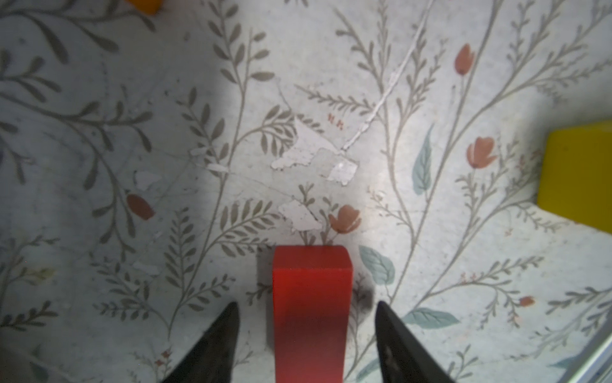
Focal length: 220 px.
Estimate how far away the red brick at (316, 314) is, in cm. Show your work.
Physical span ≈ 2.9 cm
Edges: (273, 314), (348, 314)
Span in pixels = 348 − 273 = 75 px
Distance from the camera = focal length × physical span ÷ span in pixels = 220 × 2.9 ÷ 75 = 8.5 cm
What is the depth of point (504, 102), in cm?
7.7
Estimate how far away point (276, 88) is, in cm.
7.3
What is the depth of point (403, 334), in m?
0.074
